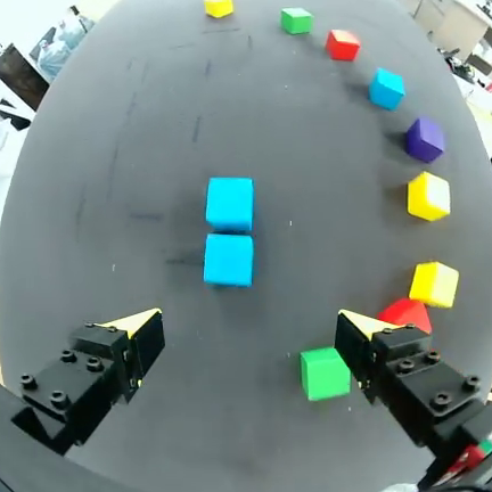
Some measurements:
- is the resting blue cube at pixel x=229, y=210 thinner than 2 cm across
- no
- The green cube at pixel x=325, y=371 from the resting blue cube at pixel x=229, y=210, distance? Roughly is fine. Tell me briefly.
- About 13 cm apart.
